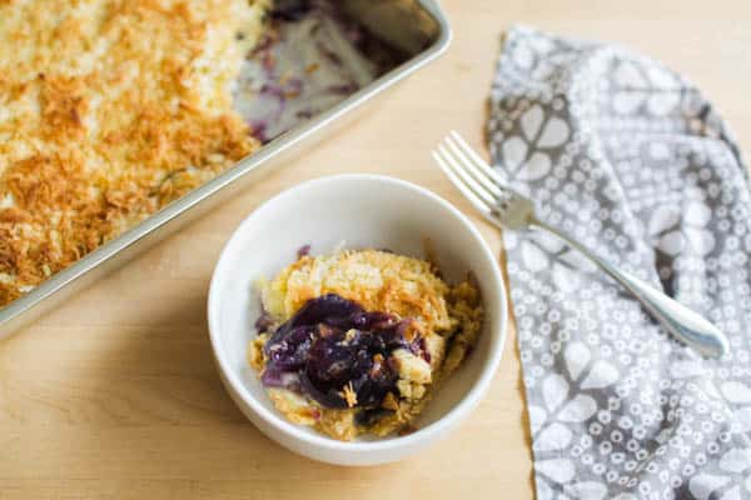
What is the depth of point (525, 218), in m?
0.816
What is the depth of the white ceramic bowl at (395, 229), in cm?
76.0
